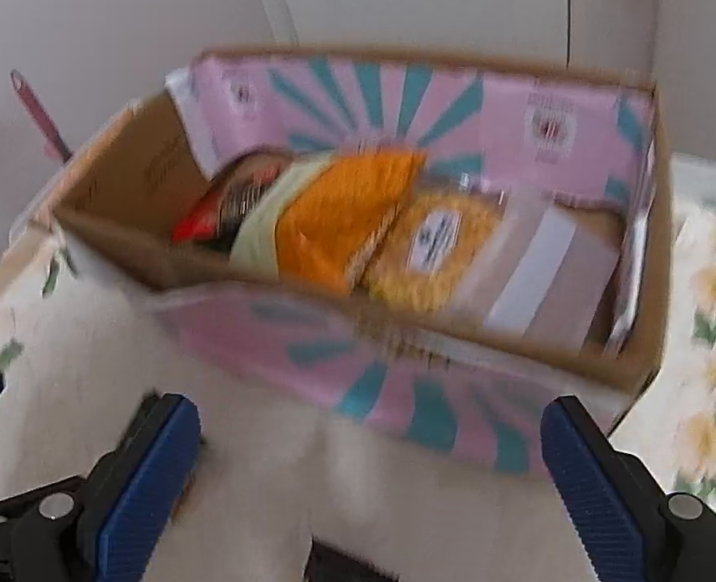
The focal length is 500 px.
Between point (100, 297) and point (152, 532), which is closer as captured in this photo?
point (152, 532)

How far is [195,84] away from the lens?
329 mm

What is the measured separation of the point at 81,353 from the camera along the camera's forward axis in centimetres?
32.0

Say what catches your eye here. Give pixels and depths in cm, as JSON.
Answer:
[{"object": "orange packet", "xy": [358, 214], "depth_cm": 25.7}, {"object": "white label", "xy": [432, 246], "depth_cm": 26.8}]

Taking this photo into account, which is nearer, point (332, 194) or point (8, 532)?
point (8, 532)

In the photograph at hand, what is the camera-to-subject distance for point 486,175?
0.988 feet

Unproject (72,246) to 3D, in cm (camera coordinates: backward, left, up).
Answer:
(-24.3, 15.8, 2.3)

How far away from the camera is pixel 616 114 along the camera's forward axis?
22.8cm

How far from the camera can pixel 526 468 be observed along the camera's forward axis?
0.685 feet

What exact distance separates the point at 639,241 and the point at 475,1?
1.040 meters

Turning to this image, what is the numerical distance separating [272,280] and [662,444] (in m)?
0.200

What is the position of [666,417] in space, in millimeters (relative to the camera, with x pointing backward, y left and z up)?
(-212, -156, -65)

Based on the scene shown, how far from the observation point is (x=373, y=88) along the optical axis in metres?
0.293

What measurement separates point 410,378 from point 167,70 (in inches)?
42.40

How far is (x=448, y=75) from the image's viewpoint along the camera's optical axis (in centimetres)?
25.9

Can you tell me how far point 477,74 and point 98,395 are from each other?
307mm

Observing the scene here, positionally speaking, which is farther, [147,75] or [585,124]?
[147,75]

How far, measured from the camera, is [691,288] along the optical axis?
9.74 inches
